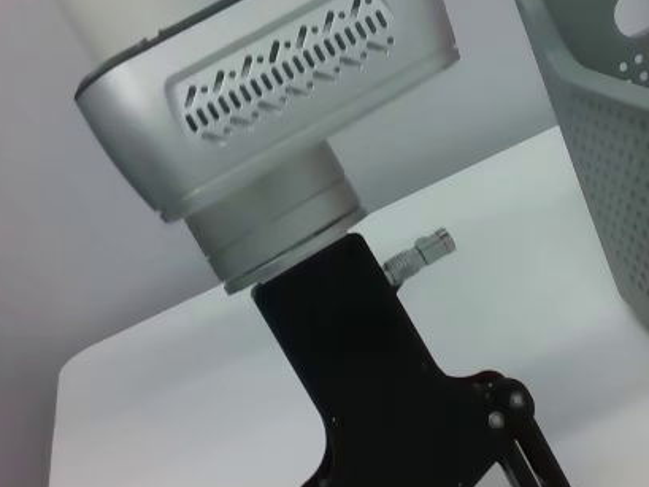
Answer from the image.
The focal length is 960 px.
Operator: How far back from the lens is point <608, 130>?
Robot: 40.4 centimeters.
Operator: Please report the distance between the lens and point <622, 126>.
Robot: 38.7 centimeters.
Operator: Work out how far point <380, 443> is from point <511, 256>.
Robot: 32.0 centimeters.
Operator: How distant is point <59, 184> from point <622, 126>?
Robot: 49.3 centimeters.
